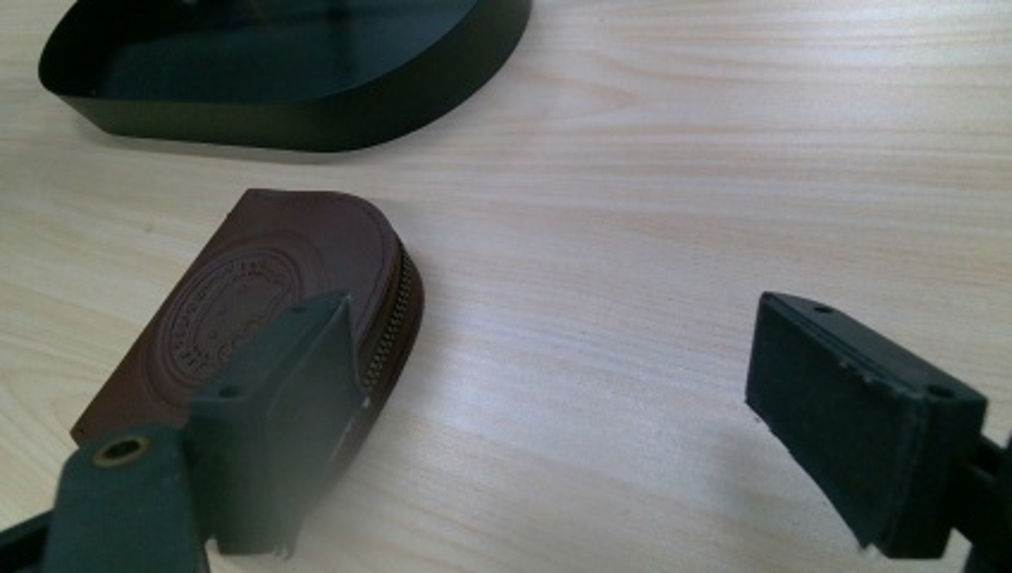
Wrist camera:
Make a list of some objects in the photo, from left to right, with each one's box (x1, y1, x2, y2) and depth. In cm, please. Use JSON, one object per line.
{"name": "black oval tray", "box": [38, 0, 530, 150], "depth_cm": 26.1}
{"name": "brown leather coin purse", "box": [72, 191, 425, 444], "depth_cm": 17.0}

